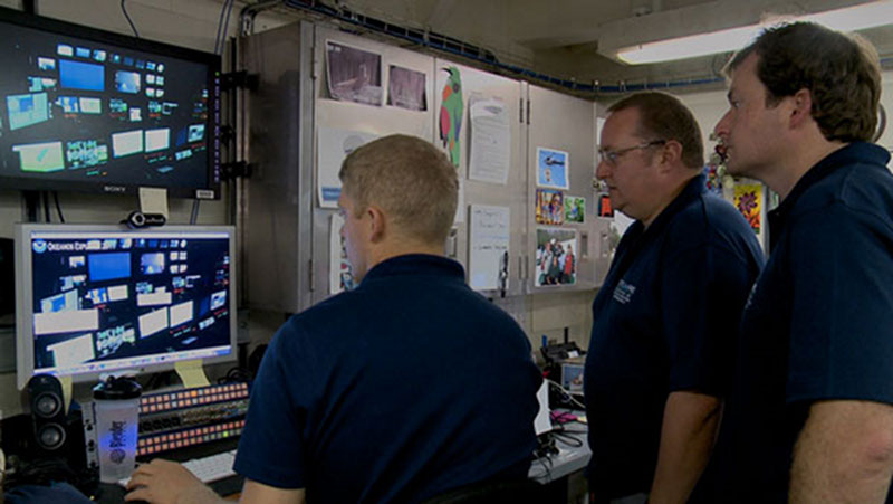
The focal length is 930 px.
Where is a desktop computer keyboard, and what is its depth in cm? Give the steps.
Location: (207, 467)
Endpoints: (118, 483), (234, 460)
Size in pixels = √((234 - 118)² + (483 - 460)²) = 118 px
True size ≈ 25.7 cm
Distance from the camera = focal length · true size / size in pixels = 930 · 25.7 / 118 = 202.6 cm
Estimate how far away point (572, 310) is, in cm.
386.4
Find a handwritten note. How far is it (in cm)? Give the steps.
Location: (489, 247)
Endpoints: (487, 289), (490, 207)
Size in pixels = √((490 - 487)² + (289 - 207)²) = 82 px
True size ≈ 25.8 cm
Distance from the camera = focal length · true size / size in pixels = 930 · 25.8 / 82 = 292.6 cm
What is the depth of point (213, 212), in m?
2.495
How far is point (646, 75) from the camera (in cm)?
373.2
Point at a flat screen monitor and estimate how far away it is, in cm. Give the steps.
Location: (123, 297)
Endpoints: (16, 306), (234, 288)
Size in pixels = √((234 - 16)² + (306 - 288)²) = 219 px
True size ≈ 50.6 cm
Distance from the camera = focal length · true size / size in pixels = 930 · 50.6 / 219 = 214.9 cm
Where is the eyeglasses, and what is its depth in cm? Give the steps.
Location: (620, 152)
Endpoints: (598, 158), (665, 141)
Size in pixels = √((665 - 598)² + (158 - 141)²) = 69 px
True size ≈ 14.6 cm
Distance from the camera = focal length · true size / size in pixels = 930 · 14.6 / 69 = 196.8 cm
